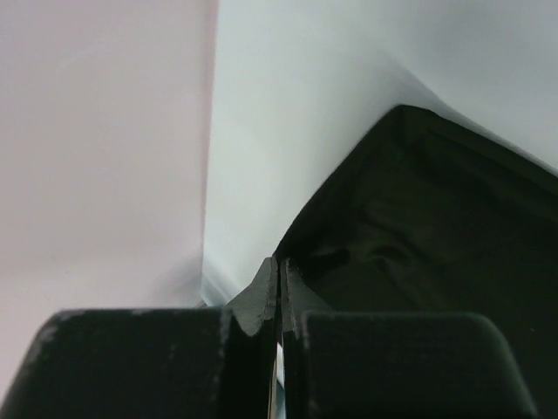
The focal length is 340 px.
The distance between the lens and the pinkish-white wall panel at (97, 130) is 14.2 in.
The camera sees the spot at pixel (494, 202) at a depth of 8.8 in.
The distance separating the spot at pixel (99, 87) and the pinkish-white wall panel at (97, 130) is roughly 2.0 in.
